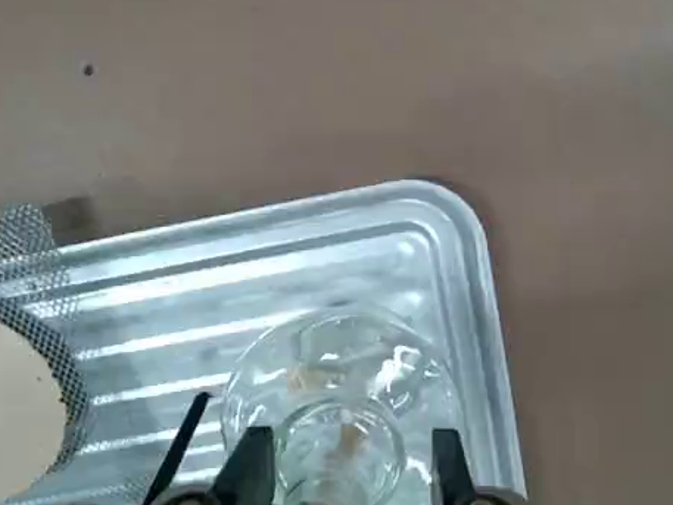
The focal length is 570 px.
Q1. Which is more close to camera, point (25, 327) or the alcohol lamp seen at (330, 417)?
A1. alcohol lamp seen at (330, 417)

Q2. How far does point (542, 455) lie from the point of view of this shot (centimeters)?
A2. 22.8

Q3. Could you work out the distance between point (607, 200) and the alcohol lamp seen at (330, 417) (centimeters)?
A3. 12.8

